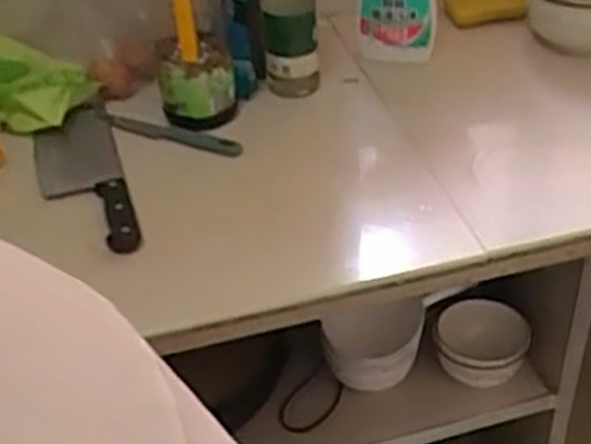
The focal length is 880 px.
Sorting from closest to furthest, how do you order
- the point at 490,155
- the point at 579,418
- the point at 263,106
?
1. the point at 263,106
2. the point at 490,155
3. the point at 579,418

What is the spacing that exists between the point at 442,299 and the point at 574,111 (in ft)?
1.249

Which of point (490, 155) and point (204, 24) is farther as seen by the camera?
point (490, 155)

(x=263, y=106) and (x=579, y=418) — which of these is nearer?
(x=263, y=106)

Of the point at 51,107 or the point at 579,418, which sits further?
the point at 579,418

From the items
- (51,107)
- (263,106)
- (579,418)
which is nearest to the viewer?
(51,107)

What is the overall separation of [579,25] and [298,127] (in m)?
0.421

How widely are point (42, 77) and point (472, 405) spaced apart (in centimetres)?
65.2

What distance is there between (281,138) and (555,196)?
0.508m

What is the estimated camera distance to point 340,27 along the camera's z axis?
1.202 metres

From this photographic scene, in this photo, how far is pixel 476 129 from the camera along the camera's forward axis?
1.291 metres

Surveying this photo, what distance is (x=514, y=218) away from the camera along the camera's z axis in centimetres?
139.8

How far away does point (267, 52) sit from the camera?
3.429ft

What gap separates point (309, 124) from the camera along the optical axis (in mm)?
1092

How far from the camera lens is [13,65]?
1062 mm

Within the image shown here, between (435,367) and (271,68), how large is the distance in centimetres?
42.8

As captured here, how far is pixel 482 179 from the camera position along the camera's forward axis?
4.387 ft

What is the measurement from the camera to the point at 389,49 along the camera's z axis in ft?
3.889

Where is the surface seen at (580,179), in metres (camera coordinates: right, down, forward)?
(0.432, -0.065, 1.303)

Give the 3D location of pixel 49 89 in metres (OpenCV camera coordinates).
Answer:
(-0.260, -0.141, 0.984)

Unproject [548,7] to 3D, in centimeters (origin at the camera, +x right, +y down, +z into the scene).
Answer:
(34.0, -28.7, 116.9)

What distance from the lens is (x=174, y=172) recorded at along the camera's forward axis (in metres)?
1.172

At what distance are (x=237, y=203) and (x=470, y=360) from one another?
364 millimetres
